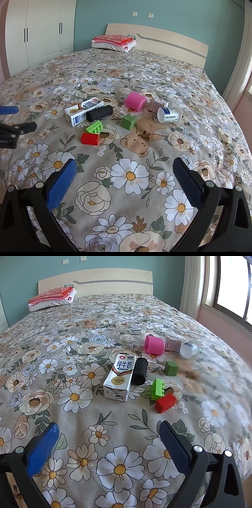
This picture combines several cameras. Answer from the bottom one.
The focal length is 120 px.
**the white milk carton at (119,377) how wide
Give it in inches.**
1.9 in.

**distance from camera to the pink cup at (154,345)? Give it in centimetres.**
34.7 cm.

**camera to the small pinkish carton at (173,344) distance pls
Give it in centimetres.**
37.2 cm.

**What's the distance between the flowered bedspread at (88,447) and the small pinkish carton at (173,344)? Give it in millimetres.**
399 mm.

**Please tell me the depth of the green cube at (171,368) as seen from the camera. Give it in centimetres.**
29.0 cm.

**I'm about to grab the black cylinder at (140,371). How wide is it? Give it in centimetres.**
3.1 cm.

